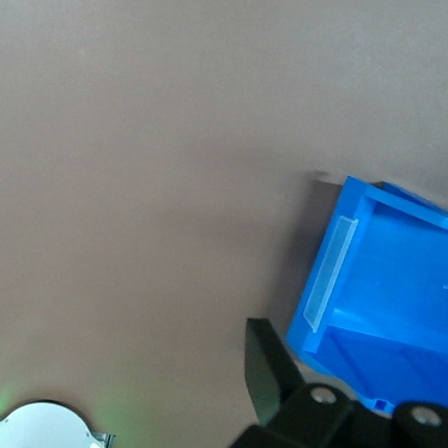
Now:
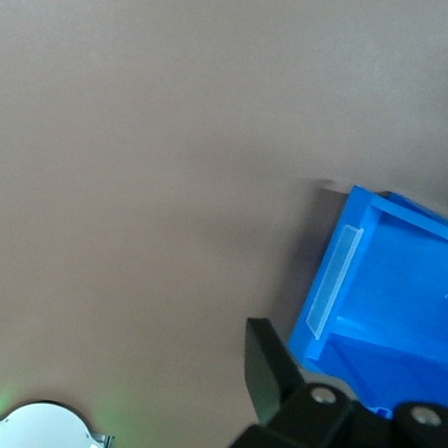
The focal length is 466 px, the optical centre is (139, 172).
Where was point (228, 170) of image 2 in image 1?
[221, 164]
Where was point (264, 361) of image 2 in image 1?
on the gripper
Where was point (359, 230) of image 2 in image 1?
[354, 221]
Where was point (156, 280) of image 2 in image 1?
[152, 277]
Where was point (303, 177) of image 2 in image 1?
[297, 170]
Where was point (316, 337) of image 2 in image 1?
[314, 330]
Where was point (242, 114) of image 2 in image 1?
[234, 108]
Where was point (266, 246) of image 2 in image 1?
[262, 239]
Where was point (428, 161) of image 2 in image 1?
[422, 150]
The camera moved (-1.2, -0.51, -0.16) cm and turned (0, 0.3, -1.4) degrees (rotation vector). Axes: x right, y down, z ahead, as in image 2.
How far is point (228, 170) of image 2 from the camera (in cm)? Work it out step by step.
Match in image 1: (221, 164)
Lens distortion: small
With the camera's turn undone = (221, 164) rotated by (0, -0.3, 1.4) degrees = (219, 166)
Parallax in x = 219 − 228 = -9 px, too small to triangulate
Depth by eye ≈ 62.3 cm
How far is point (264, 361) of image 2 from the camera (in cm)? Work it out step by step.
Match in image 1: it moves with the camera, so can't triangulate
Depth by eye ≈ 12.6 cm
